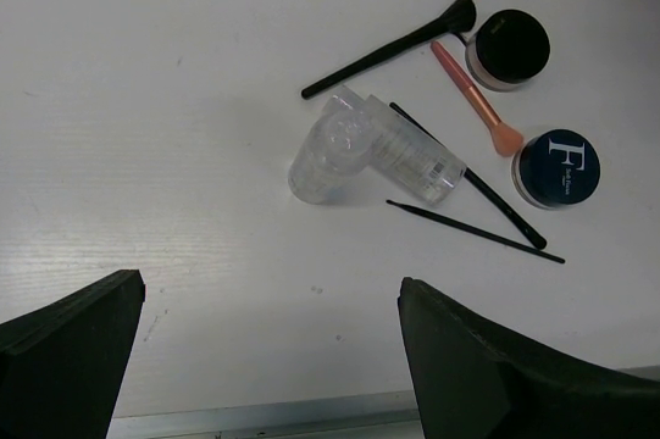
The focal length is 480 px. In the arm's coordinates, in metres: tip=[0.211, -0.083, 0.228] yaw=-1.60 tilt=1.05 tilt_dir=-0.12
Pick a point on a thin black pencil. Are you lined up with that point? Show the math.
Thin black pencil: at (417, 211)
Going straight down, the gripper lands at: (237, 298)
Offset right in the image ≈ 0.144 m
Offset up in the image ≈ 0.070 m
Image right, in the arm's axes = (cos(yaw), sin(yaw)) = (cos(-1.60), sin(-1.60)) = (-0.029, -1.000)
Image up, in the arm's axes = (-sin(yaw), cos(yaw)) = (1.000, -0.029)
Move = offset right · image right + offset up · image up = 0.144 · (-0.029, -1.000) + 0.070 · (1.000, -0.029) = (0.066, -0.146) m
New position = tip + move = (0.211, -0.083) + (0.066, -0.146) = (0.277, -0.229) m
Distance to move = √(0.066² + (-0.146)²) = 0.160 m
Lined up (within 0.02 m)? 0.160 ≥ 0.02, so no
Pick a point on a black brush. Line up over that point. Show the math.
Black brush: at (459, 18)
Going straight down, the gripper lands at: (237, 298)
Offset right in the image ≈ 0.185 m
Offset up in the image ≈ 0.240 m
Image right, in the arm's axes = (cos(yaw), sin(yaw)) = (cos(-1.60), sin(-1.60)) = (-0.029, -1.000)
Image up, in the arm's axes = (-sin(yaw), cos(yaw)) = (1.000, -0.029)
Move = offset right · image right + offset up · image up = 0.185 · (-0.029, -1.000) + 0.240 · (1.000, -0.029) = (0.235, -0.192) m
New position = tip + move = (0.211, -0.083) + (0.235, -0.192) = (0.446, -0.275) m
Distance to move = √(0.235² + (-0.192)²) = 0.303 m
Lined up before the move (within 0.02 m)? 0.303 ≥ 0.02, so no
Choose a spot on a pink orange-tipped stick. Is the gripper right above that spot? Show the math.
Pink orange-tipped stick: at (508, 140)
Going straight down, the gripper lands at: (237, 298)
Offset right in the image ≈ 0.224 m
Offset up in the image ≈ 0.133 m
Image right, in the arm's axes = (cos(yaw), sin(yaw)) = (cos(-1.60), sin(-1.60)) = (-0.029, -1.000)
Image up, in the arm's axes = (-sin(yaw), cos(yaw)) = (1.000, -0.029)
Move = offset right · image right + offset up · image up = 0.224 · (-0.029, -1.000) + 0.133 · (1.000, -0.029) = (0.127, -0.228) m
New position = tip + move = (0.211, -0.083) + (0.127, -0.228) = (0.338, -0.311) m
Distance to move = √(0.127² + (-0.228)²) = 0.261 m
Lined up (within 0.02 m)? 0.261 ≥ 0.02, so no
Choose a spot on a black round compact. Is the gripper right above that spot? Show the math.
Black round compact: at (508, 50)
Going straight down, the gripper lands at: (237, 298)
Offset right in the image ≈ 0.216 m
Offset up in the image ≈ 0.202 m
Image right, in the arm's axes = (cos(yaw), sin(yaw)) = (cos(-1.60), sin(-1.60)) = (-0.029, -1.000)
Image up, in the arm's axes = (-sin(yaw), cos(yaw)) = (1.000, -0.029)
Move = offset right · image right + offset up · image up = 0.216 · (-0.029, -1.000) + 0.202 · (1.000, -0.029) = (0.196, -0.222) m
New position = tip + move = (0.211, -0.083) + (0.196, -0.222) = (0.407, -0.305) m
Distance to move = √(0.196² + (-0.222)²) = 0.296 m
Lined up (within 0.02 m)? 0.296 ≥ 0.02, so no
